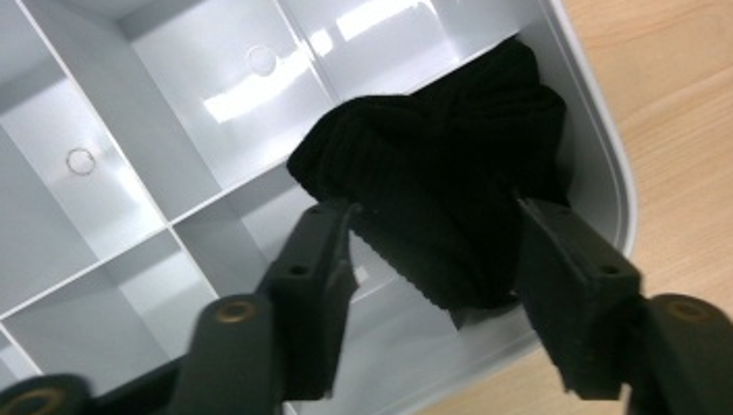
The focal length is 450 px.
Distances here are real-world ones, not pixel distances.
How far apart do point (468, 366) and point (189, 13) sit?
165 mm

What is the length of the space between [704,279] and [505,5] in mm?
167

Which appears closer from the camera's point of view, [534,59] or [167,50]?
[534,59]

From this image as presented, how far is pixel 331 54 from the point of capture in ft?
0.603

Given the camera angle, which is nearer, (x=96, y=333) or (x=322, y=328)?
(x=322, y=328)

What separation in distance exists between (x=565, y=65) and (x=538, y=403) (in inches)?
6.59

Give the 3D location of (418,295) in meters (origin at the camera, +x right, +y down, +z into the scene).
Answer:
(0.021, 0.036, 0.184)

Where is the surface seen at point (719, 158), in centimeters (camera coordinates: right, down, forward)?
(16.0, -2.2, 19.3)

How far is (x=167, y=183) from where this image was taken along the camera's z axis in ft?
0.507

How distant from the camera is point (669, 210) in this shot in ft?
0.648

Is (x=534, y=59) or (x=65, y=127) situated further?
(x=65, y=127)

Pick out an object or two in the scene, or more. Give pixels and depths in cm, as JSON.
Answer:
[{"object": "pale grey plastic divider tray", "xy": [163, 81], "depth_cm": 18.4}]

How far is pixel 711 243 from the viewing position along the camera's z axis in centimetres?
20.1

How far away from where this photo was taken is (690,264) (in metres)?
0.203

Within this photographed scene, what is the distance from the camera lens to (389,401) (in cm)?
13.6

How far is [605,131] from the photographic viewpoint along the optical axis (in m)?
0.121

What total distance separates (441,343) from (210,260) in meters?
0.083

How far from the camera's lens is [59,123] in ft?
0.608
